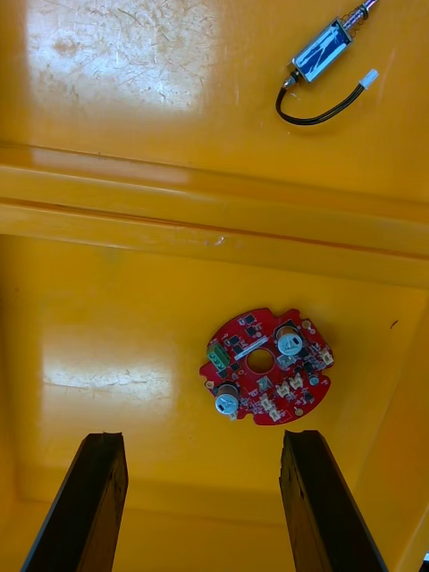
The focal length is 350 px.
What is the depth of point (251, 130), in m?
0.21
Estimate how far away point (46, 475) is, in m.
0.31
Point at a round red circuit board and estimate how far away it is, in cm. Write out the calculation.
Position in the image: (294, 386)
Edge pixels: (232, 319), (304, 415)
Size in the image = √((304 − 232)² + (415 − 319)²) = 120 px
True size ≈ 9.2 cm
Distance from the camera = focal length × true size ÷ size in the image = 350 × 9.2 ÷ 120 = 26.8 cm
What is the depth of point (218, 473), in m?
0.31
